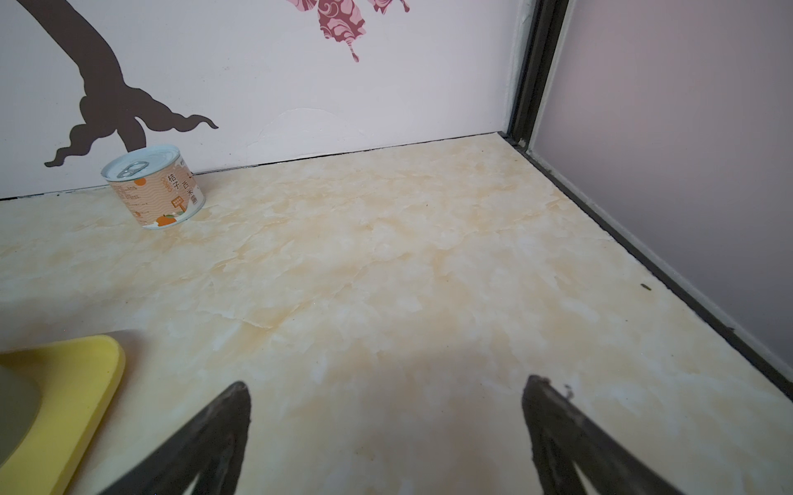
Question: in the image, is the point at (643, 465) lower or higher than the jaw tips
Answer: lower

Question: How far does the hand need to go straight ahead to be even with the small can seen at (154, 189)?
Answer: roughly 227 millimetres

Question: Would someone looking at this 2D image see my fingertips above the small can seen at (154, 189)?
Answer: no

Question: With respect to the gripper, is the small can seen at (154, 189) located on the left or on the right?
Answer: left

